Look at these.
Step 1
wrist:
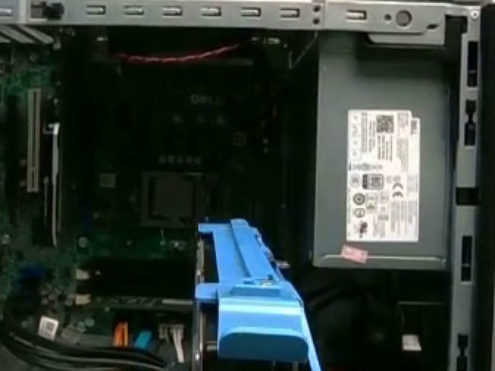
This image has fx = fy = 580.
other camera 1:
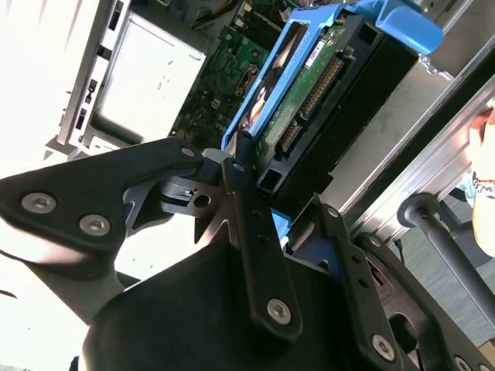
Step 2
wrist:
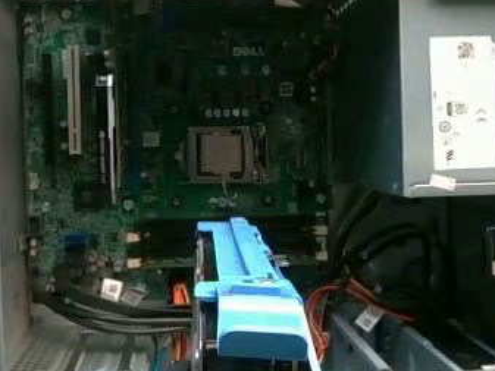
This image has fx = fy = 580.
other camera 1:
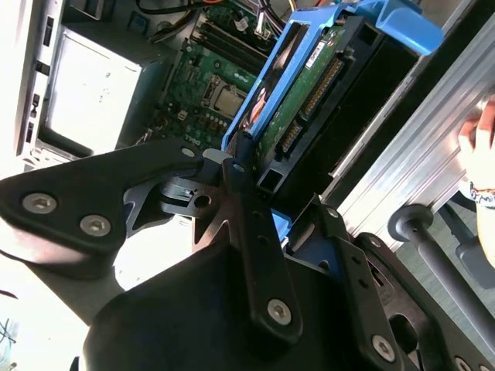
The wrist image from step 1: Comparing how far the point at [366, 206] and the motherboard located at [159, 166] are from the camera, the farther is the motherboard located at [159, 166].
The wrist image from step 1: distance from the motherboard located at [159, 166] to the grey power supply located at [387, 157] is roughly 20 cm
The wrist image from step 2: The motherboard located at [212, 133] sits 46 cm from the camera.
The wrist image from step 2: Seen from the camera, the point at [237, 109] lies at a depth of 47 cm.
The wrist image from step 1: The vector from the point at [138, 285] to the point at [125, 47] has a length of 20 cm.
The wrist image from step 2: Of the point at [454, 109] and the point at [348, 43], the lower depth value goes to the point at [454, 109].
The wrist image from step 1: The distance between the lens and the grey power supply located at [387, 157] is 35 cm.
